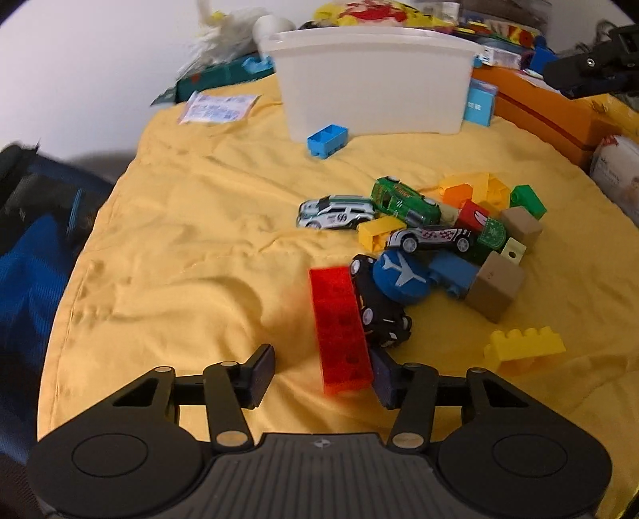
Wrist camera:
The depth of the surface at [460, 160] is 29.3 cm.
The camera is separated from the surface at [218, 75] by 45.8 cm.
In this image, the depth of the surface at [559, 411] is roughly 11.9 cm.
